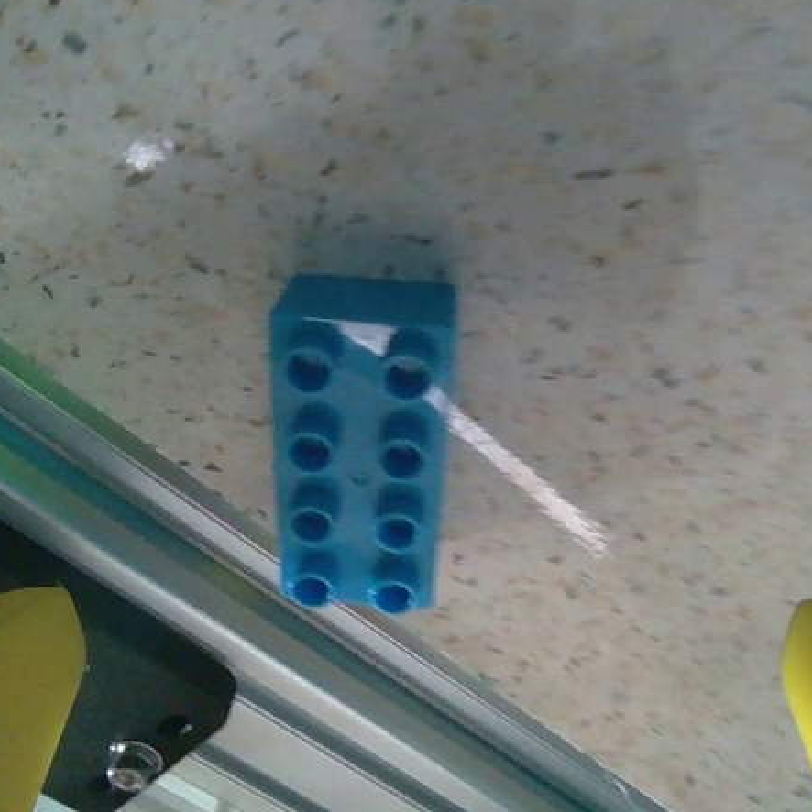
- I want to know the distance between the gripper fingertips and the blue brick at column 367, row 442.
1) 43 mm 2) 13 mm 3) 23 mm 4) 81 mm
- 1)
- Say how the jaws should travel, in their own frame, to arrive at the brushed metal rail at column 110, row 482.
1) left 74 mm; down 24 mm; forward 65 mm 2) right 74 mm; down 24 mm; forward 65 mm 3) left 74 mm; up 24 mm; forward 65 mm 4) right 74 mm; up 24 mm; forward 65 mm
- 1)
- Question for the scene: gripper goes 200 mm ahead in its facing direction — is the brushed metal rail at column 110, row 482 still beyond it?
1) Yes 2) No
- 2)
